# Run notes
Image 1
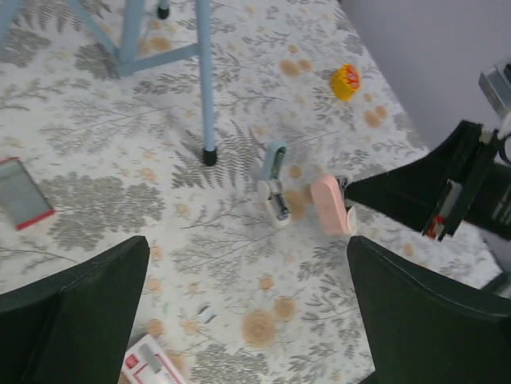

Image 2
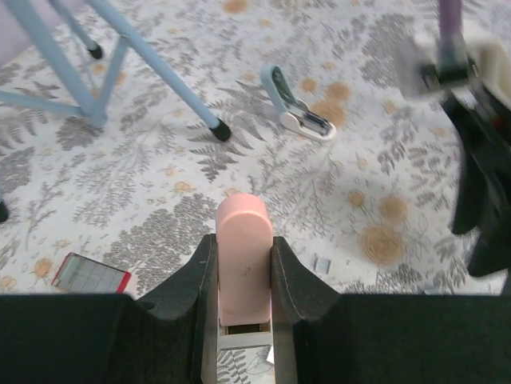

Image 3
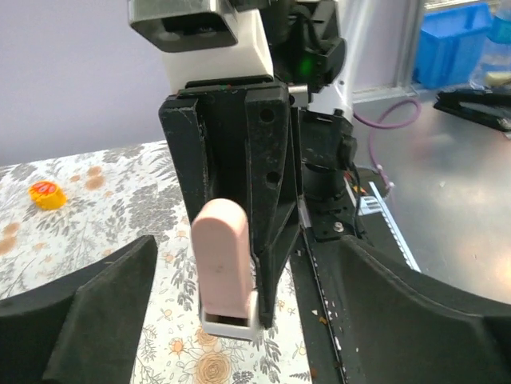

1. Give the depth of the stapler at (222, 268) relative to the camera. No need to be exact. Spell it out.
fifteen centimetres
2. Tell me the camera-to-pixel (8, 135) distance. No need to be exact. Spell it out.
seventy-seven centimetres
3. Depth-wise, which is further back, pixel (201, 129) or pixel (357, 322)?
pixel (201, 129)
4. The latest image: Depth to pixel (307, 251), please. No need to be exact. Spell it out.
forty-nine centimetres
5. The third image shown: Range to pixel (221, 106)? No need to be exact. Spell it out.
eighteen centimetres
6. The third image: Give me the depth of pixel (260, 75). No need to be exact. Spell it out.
eighteen centimetres
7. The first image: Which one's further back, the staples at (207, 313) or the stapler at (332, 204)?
the staples
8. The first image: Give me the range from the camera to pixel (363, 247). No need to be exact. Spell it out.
thirteen centimetres
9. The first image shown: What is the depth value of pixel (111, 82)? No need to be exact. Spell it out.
forty-four centimetres
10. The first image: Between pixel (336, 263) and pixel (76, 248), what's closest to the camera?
pixel (76, 248)
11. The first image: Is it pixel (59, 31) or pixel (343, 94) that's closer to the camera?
pixel (59, 31)
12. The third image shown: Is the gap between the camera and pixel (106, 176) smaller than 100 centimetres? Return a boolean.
true
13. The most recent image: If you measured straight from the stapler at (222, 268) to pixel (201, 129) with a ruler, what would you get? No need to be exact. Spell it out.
seven centimetres
